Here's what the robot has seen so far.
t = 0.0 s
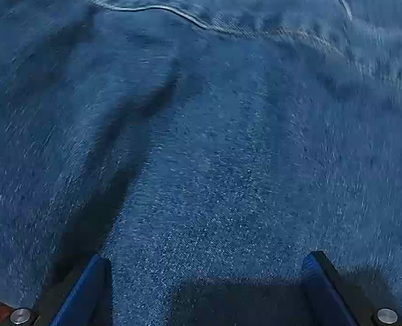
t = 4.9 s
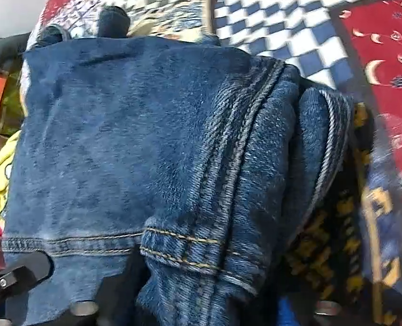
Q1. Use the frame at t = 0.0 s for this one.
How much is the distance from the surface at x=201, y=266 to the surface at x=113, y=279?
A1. The 3D distance between the surface at x=201, y=266 and the surface at x=113, y=279 comes to 0.037 m.

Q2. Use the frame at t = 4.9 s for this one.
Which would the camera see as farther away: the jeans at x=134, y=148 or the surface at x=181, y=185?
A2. For the jeans at x=134, y=148 versus the surface at x=181, y=185, the deeper object is the jeans at x=134, y=148.

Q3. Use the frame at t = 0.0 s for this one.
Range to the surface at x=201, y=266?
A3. Along the camera's viewing axis, the surface at x=201, y=266 is 0.110 m out.

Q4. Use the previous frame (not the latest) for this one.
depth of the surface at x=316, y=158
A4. In camera coordinates, the surface at x=316, y=158 has a depth of 0.124 m.

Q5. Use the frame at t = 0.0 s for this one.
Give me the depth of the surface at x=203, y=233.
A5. The camera sees the surface at x=203, y=233 at a depth of 0.115 m.

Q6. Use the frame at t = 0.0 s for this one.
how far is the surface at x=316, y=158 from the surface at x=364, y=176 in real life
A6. In the real scene, the surface at x=364, y=176 and the surface at x=316, y=158 are separated by 0.024 m, point to point.

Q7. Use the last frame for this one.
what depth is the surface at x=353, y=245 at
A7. In camera coordinates, the surface at x=353, y=245 has a depth of 0.108 m.

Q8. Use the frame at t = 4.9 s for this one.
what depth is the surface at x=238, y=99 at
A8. The depth at the surface at x=238, y=99 is 0.098 m.

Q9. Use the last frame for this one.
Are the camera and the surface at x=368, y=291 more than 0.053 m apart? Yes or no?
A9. Yes.

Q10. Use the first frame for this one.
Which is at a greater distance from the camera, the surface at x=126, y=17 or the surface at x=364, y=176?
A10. Looking at the surface at x=126, y=17 and the surface at x=364, y=176, the one further back is the surface at x=126, y=17.

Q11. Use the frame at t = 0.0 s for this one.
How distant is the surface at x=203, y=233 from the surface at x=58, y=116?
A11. The real-world distance between the surface at x=58, y=116 and the surface at x=203, y=233 is approximately 0.081 m.

